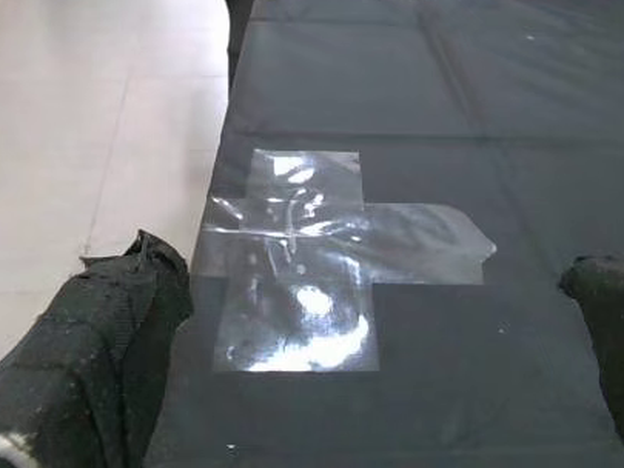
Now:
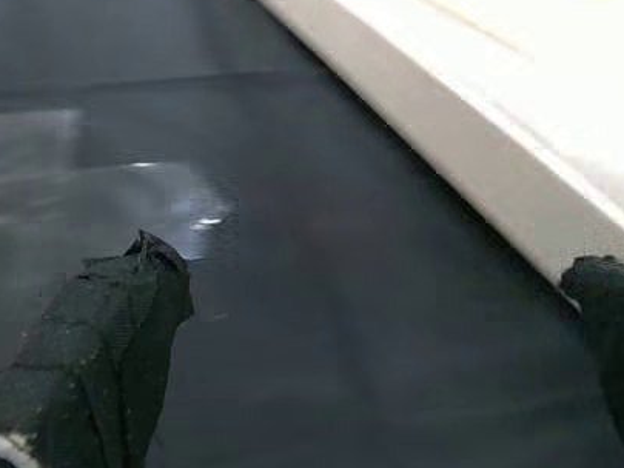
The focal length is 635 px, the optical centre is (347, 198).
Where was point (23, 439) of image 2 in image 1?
on the gripper
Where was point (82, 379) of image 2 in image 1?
on the gripper
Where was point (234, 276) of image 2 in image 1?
[517, 307]
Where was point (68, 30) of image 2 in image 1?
[336, 84]
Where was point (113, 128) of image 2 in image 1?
[392, 172]
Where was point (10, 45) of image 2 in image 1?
[294, 93]
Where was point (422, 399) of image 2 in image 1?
out of view
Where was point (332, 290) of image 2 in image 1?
hidden
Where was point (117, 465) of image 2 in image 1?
on the gripper
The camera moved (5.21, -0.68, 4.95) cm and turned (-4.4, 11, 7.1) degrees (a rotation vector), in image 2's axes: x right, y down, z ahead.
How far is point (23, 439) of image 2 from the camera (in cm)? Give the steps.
Match in image 1: it moves with the camera, so can't triangulate
Estimated depth ≈ 5.7 cm
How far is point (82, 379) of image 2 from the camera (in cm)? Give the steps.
Match in image 1: it moves with the camera, so can't triangulate
Estimated depth ≈ 6.5 cm
